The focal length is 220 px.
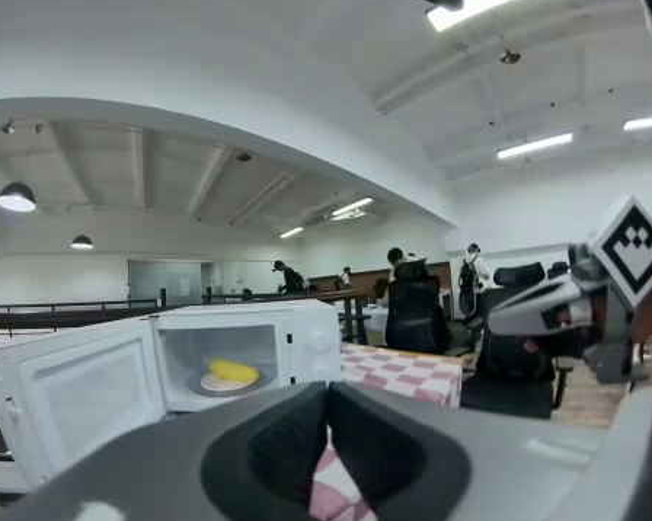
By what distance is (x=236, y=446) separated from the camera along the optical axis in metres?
0.049

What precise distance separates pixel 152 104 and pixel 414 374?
188.4 cm

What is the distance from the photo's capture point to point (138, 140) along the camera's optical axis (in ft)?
7.989

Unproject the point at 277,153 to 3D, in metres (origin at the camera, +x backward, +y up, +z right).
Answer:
(-1.671, 0.874, -0.390)

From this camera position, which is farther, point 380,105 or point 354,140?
point 380,105

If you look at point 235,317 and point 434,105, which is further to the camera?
point 434,105

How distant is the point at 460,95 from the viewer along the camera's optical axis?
2563mm

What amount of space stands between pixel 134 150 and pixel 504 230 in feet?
22.161

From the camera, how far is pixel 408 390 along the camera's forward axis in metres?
0.518

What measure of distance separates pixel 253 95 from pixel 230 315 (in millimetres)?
1782

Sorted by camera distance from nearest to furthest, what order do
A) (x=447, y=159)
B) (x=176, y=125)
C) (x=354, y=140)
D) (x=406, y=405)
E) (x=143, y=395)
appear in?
(x=406, y=405) < (x=143, y=395) < (x=176, y=125) < (x=354, y=140) < (x=447, y=159)

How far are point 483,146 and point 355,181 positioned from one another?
10.993 ft

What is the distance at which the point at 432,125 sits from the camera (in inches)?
126.43

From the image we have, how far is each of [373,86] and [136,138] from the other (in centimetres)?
344.1

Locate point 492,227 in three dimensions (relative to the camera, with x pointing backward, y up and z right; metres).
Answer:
(-3.882, 0.705, 3.400)

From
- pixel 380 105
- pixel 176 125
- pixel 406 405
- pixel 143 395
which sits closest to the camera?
pixel 406 405

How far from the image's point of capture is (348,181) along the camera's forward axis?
2.254 meters

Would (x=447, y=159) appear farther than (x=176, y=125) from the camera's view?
Yes

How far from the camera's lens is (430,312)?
1.429 metres

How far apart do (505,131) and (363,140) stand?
124.23 inches

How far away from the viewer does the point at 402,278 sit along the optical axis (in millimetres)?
1670

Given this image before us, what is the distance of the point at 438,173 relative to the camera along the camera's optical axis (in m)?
4.043

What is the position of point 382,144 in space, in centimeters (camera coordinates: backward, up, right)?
(-265.7, 151.2, 73.0)
